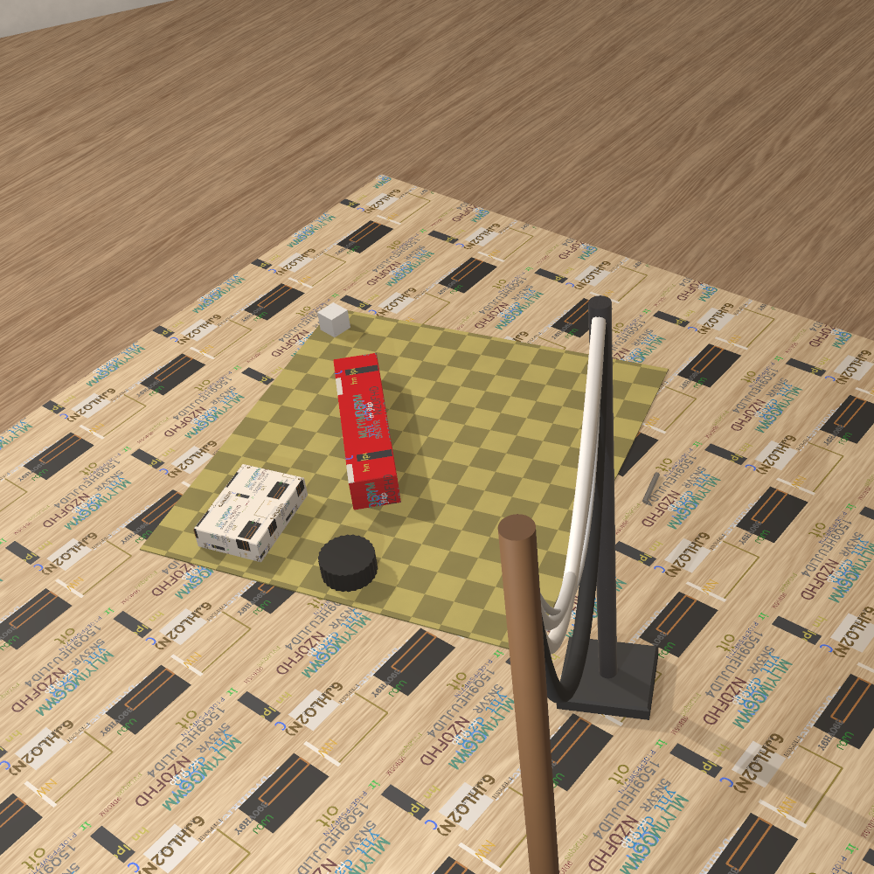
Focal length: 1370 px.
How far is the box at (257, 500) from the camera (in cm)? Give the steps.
True size ~ 9.8 cm
Opposite edges: (222, 552), (278, 472)
Size in the image = sqrt((278 - 222)**2 + (552 - 472)**2) = 98 px
Distance = focal length * true size / size in the image = 1370 * 9.8 / 98 = 137.0 cm
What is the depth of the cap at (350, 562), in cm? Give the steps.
True size ~ 5.0 cm
Opposite edges: (320, 568), (375, 558)
Size in the image = sqrt((375 - 320)**2 + (568 - 558)**2) = 56 px
Distance = focal length * true size / size in the image = 1370 * 5.0 / 56 = 122.3 cm
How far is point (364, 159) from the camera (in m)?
3.168
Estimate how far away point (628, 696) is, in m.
1.095
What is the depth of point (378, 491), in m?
1.297
